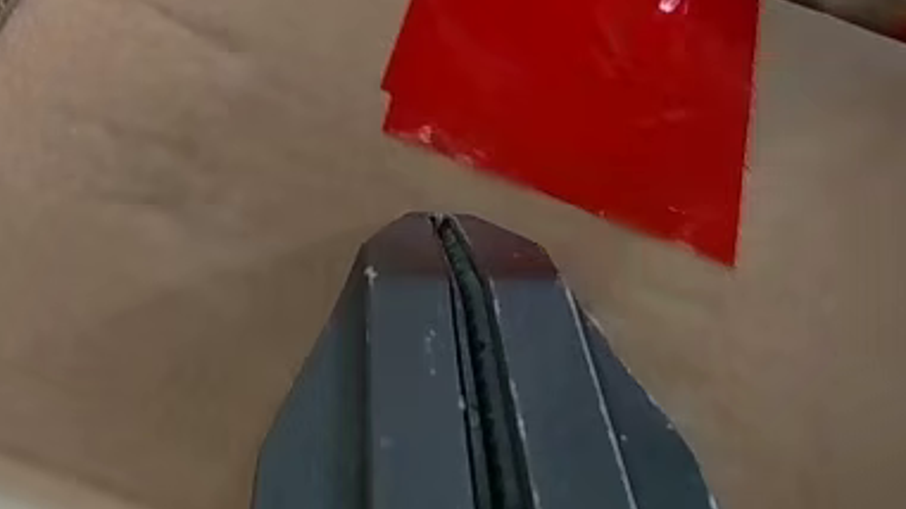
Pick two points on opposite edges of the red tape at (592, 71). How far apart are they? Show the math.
Real size ≈ 4.4 cm
Edge pixels: (409, 6), (747, 127)
Size in the image = √((747 - 409)² + (127 - 6)²) = 359 px
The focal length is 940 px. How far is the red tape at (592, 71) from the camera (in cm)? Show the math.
Distance from the camera = focal length × real size / size in the image = 940 × 4.4 / 359 = 11.5 cm
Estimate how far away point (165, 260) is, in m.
0.097
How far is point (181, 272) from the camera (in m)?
0.097
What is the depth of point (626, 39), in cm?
11.7
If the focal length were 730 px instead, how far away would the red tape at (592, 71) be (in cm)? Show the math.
Distance from the camera = focal length × real size / size in the image = 730 × 4.4 / 359 = 8.9 cm
